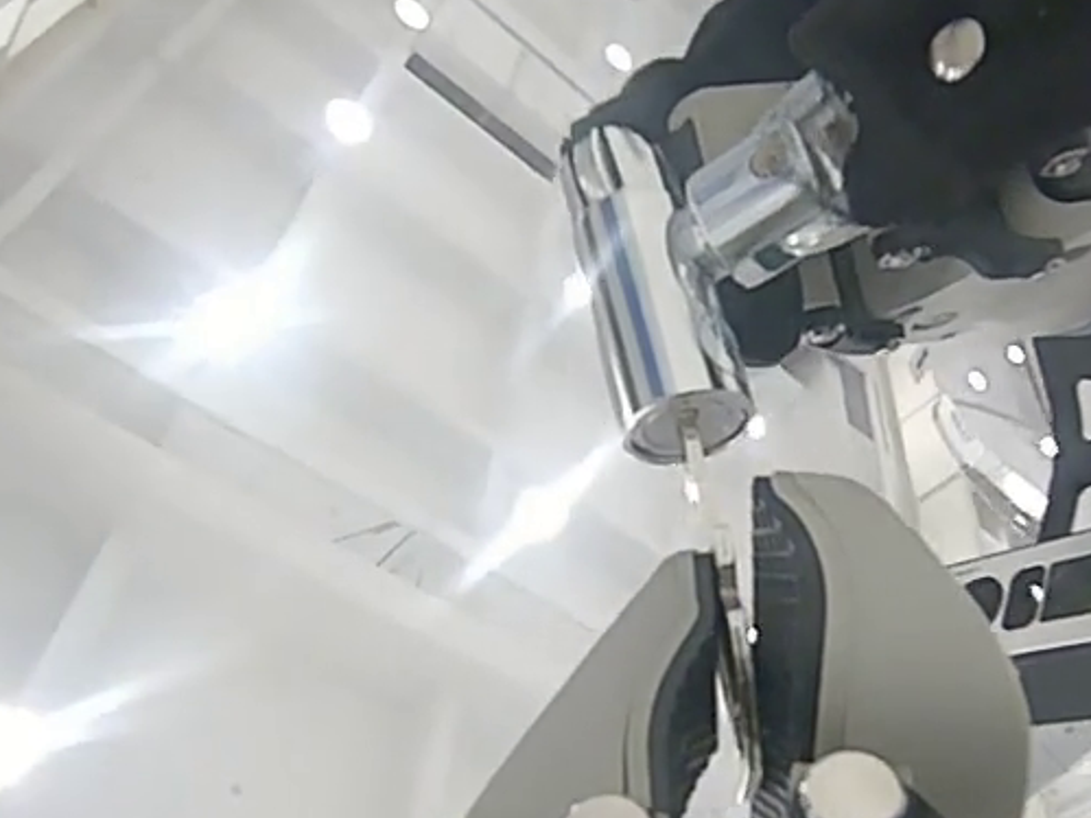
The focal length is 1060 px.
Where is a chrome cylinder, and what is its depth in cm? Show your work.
Pixel: (670, 359)
Opposite edges: (594, 308), (712, 275)
Span in pixels = sqrt((712 - 594)^2 + (308 - 275)^2) = 123 px
Actual span: about 1.8 cm
Distance from the camera = focal length * actual span / span in pixels = 1060 * 1.8 / 123 = 15.5 cm
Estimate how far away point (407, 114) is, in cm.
523.0
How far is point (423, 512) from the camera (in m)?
4.511
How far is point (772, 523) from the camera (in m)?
0.120
